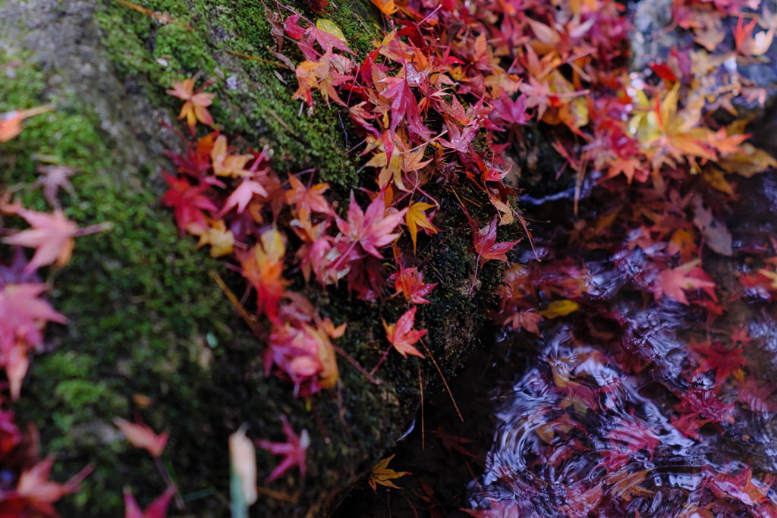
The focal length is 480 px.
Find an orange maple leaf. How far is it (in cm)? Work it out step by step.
Location: (193, 102)
Opposite edges: (184, 80), (206, 125)
Apparent size = √((206 - 184)² + (125 - 80)²) = 50 px
Real size ≈ 4.0 cm
Distance = focal length × real size / apparent size = 480 × 4.0 / 50 = 38.4 cm
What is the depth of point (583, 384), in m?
0.63
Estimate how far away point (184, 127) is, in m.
0.39
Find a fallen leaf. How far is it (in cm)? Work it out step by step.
Location: (142, 436)
Opposite edges: (114, 420), (164, 448)
Apparent size = √((164 - 114)² + (448 - 420)²) = 57 px
Real size ≈ 3.5 cm
Distance = focal length × real size / apparent size = 480 × 3.5 / 57 = 29.5 cm
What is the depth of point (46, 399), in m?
0.30
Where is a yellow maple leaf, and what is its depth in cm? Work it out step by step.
Location: (418, 221)
Opposite edges: (413, 252), (420, 202)
Apparent size = √((420 - 413)² + (252 - 202)²) = 50 px
Real size ≈ 4.7 cm
Distance = focal length × real size / apparent size = 480 × 4.7 / 50 = 45.1 cm
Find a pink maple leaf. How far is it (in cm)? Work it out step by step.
Location: (369, 225)
Opposite edges: (337, 222), (395, 227)
Apparent size = √((395 - 337)² + (227 - 222)²) = 58 px
Real size ≈ 4.9 cm
Distance = focal length × real size / apparent size = 480 × 4.9 / 58 = 40.6 cm
